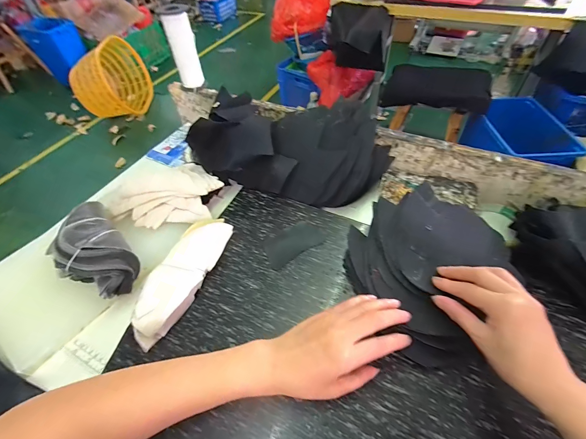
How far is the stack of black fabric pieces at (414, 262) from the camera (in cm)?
37.3
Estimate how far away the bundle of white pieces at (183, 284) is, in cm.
39.4
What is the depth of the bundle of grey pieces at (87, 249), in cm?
41.3
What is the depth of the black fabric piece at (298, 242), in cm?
44.1
